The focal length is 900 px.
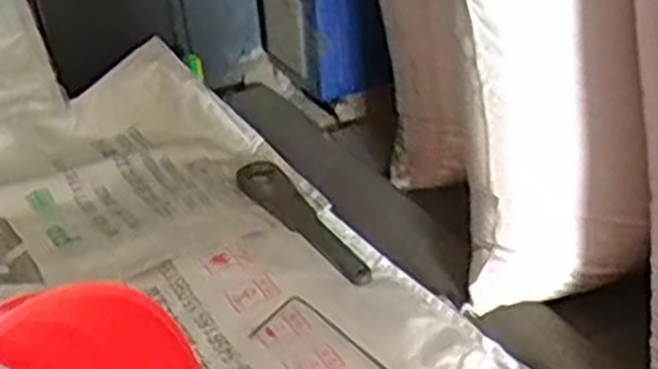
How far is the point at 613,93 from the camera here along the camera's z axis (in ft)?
3.338

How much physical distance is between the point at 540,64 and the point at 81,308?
2.776ft

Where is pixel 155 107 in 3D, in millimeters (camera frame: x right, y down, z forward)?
(-304, -135, 1589)

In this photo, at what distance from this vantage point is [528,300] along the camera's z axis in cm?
113.3

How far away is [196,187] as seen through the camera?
1408 mm

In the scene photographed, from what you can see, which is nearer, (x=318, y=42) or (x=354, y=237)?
(x=354, y=237)

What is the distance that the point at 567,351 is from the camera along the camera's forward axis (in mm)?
1045

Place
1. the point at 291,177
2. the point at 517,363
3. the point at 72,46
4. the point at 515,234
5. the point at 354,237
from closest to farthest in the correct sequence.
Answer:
the point at 517,363
the point at 515,234
the point at 354,237
the point at 291,177
the point at 72,46

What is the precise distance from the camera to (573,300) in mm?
1145

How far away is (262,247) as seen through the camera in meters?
1.252

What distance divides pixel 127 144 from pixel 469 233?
646 millimetres

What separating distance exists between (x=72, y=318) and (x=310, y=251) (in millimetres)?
964

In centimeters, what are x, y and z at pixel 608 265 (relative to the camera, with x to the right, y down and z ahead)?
(33.9, 9.8, 108.3)

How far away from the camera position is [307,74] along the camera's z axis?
1.666 m

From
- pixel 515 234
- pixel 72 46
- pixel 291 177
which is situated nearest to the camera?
pixel 515 234

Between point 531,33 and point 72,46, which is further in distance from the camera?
point 72,46

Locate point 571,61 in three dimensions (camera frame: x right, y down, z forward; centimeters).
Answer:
(27.8, -14.1, 102.5)

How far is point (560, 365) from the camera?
1041 mm

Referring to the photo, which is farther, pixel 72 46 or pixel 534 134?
pixel 72 46

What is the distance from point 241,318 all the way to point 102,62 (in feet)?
2.184

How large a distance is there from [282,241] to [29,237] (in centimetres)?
38.5

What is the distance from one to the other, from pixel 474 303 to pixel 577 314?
0.437ft

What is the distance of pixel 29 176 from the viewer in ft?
4.886
